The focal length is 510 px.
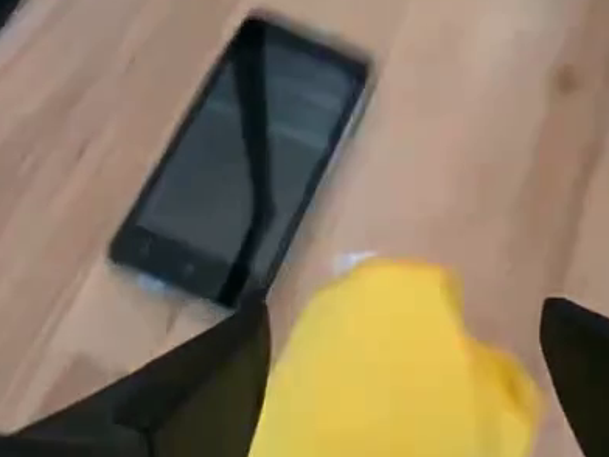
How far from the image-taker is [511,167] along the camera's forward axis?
25.7cm

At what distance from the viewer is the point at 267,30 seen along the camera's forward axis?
0.275m

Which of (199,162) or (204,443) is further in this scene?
(199,162)

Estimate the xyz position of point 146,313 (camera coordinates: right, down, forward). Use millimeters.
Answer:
(-68, 37, 229)

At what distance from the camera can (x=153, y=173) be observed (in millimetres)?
247

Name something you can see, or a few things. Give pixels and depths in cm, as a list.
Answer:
- black smartphone [249, 160]: 25.2 cm

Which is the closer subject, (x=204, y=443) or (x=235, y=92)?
(x=204, y=443)

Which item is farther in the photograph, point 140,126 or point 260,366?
point 140,126

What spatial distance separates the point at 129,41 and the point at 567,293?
259 millimetres

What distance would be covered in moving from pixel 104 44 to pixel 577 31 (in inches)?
10.54

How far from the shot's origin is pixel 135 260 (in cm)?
23.4

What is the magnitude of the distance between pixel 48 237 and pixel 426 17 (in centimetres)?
22.8

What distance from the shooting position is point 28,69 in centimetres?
26.7

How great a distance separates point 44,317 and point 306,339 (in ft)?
0.371

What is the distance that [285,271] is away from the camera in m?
0.236

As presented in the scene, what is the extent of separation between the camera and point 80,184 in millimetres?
248

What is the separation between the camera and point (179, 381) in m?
0.070

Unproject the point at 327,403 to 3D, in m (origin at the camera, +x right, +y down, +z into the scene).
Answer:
(0.010, 0.071, 0.201)
